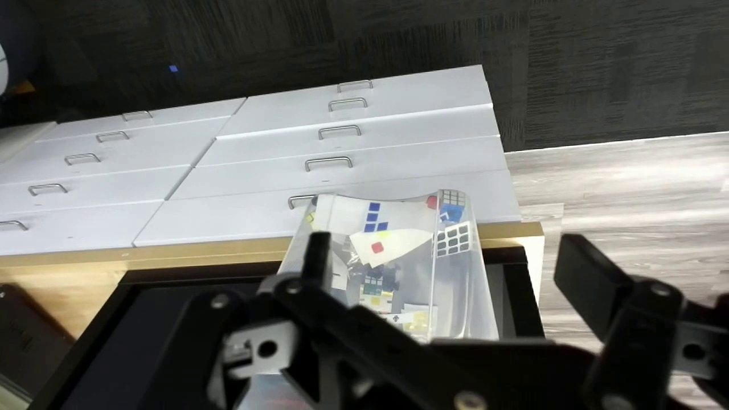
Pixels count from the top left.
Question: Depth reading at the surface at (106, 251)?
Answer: The camera is 867 mm from the surface at (106, 251).

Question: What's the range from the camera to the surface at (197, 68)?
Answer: Somewhere near 1458 mm.

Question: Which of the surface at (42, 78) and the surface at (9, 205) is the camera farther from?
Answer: I think the surface at (42, 78).

